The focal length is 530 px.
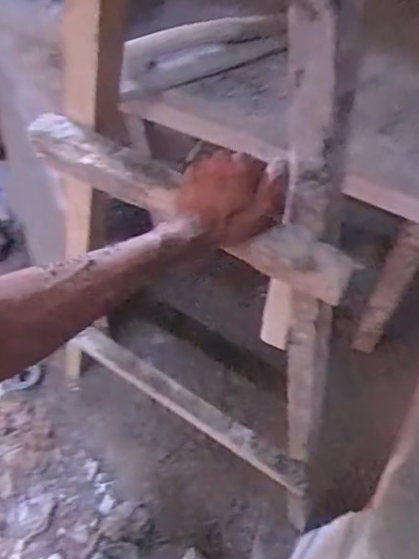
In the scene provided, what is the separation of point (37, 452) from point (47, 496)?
126 millimetres

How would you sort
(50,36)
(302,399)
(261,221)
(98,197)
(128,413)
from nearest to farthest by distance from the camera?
(261,221), (302,399), (50,36), (98,197), (128,413)

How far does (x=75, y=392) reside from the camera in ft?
5.356

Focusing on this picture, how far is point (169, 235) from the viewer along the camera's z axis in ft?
1.743

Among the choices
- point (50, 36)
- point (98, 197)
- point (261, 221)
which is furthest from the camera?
point (98, 197)

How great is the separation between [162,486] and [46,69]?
3.697 ft

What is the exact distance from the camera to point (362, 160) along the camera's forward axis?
95.2cm

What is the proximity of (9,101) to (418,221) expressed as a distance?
36.79 inches

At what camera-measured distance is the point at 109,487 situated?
5.052 feet

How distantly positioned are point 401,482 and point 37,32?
42.50 inches

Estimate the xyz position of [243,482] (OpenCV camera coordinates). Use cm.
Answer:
(9.4, 56.3, 149.4)

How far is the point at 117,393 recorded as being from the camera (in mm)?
1616

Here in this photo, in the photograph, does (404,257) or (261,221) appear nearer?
(261,221)

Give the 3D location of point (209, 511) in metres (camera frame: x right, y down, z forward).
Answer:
(0.000, 0.634, 1.476)

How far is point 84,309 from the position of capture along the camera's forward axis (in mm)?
504

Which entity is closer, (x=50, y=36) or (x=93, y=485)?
(x=50, y=36)

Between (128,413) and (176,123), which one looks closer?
(176,123)

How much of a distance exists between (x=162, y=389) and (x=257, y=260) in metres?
0.634

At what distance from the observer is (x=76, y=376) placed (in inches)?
64.71

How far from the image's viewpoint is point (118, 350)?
1208 mm

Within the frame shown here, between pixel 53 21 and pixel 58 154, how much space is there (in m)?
0.572

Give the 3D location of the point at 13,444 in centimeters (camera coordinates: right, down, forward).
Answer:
(-57.2, 48.2, 159.4)

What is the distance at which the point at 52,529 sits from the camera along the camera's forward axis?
1515 millimetres
